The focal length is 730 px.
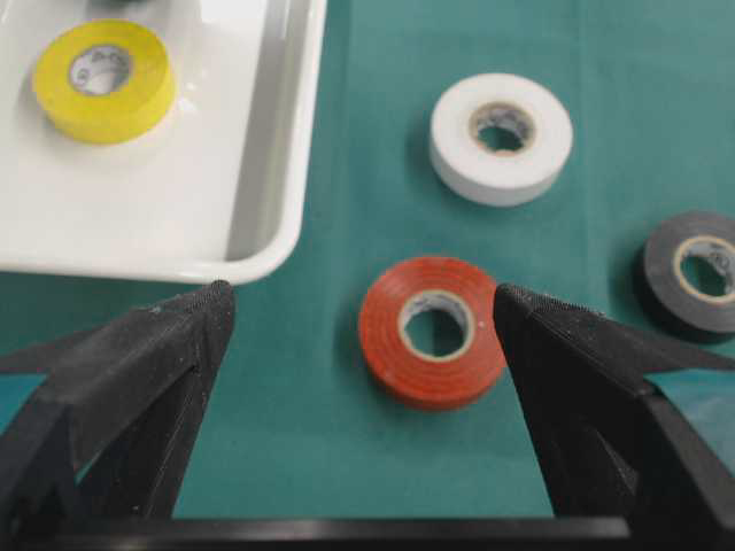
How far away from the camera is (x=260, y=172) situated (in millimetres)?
405

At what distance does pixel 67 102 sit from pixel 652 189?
32.7cm

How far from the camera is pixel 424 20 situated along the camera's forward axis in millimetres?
457

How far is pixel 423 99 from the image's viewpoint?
43.1 cm

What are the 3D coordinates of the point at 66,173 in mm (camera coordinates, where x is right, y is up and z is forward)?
(-161, 53, 403)

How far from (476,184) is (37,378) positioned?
0.31m

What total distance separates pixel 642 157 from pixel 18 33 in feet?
1.25

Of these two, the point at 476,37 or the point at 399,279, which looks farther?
the point at 476,37

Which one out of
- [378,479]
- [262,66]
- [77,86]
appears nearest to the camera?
[378,479]

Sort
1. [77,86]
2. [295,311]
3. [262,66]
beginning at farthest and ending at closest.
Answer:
[262,66]
[77,86]
[295,311]

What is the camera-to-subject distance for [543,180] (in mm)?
387

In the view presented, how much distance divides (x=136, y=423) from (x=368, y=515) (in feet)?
0.72

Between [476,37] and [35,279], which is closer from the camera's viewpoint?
[35,279]

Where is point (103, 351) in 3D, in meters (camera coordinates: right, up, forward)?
(-0.038, -0.012, 0.110)

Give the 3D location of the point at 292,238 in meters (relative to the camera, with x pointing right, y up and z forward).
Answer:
(-0.030, 0.015, 0.342)

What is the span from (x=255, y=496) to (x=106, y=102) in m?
0.23

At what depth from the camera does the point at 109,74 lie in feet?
1.39

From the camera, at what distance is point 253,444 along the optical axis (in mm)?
344

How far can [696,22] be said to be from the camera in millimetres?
460

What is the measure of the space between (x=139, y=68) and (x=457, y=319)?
0.23 m

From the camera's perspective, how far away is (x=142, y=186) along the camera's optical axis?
0.40 meters

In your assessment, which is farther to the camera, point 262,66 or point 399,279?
point 262,66

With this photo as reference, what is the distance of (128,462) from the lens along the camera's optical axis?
0.422 feet
